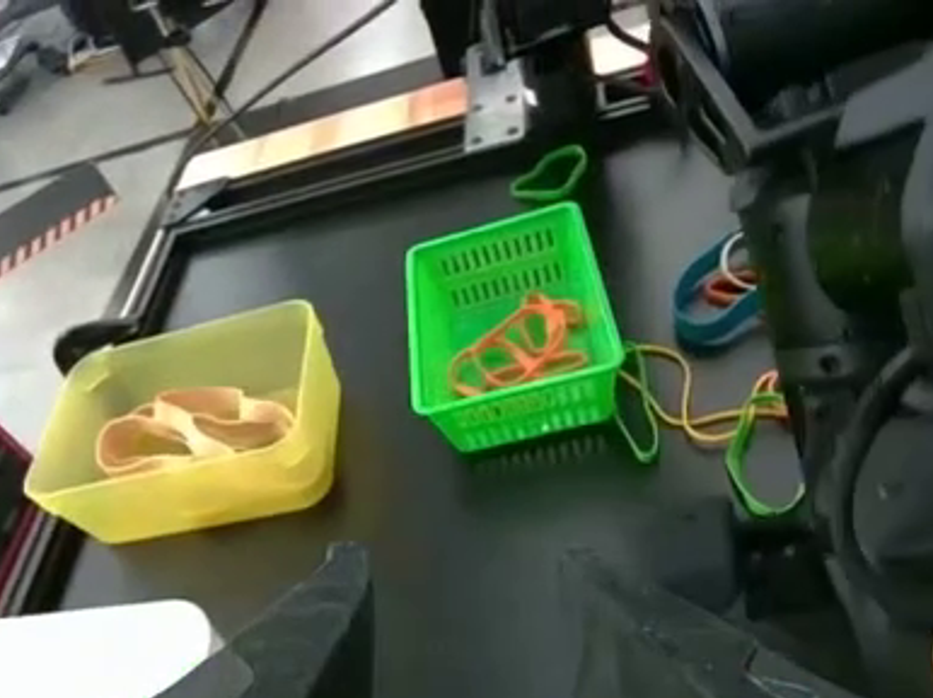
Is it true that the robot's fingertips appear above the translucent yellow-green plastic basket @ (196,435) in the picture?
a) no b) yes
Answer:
a) no
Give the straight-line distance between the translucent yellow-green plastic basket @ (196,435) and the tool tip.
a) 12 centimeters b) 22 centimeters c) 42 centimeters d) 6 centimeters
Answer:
c) 42 centimeters
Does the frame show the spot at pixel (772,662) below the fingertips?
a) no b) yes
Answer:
b) yes
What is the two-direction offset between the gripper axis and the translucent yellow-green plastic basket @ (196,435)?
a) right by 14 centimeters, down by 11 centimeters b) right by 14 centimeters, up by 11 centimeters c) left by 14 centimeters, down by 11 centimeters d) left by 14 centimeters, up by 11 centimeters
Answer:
c) left by 14 centimeters, down by 11 centimeters
